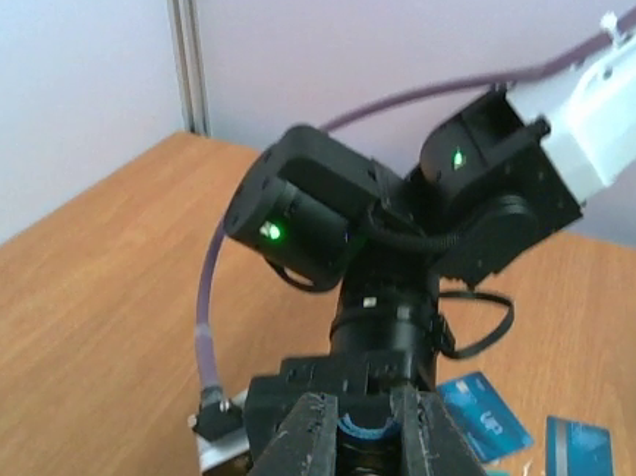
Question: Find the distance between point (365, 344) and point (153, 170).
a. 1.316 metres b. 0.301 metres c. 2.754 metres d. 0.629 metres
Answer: d. 0.629 metres

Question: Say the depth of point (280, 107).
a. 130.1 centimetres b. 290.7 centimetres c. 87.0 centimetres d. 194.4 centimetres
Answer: c. 87.0 centimetres

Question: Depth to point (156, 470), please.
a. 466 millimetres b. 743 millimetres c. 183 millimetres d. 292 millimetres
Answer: a. 466 millimetres

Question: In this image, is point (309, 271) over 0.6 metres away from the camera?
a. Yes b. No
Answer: b. No

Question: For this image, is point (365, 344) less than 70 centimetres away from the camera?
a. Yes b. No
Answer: a. Yes

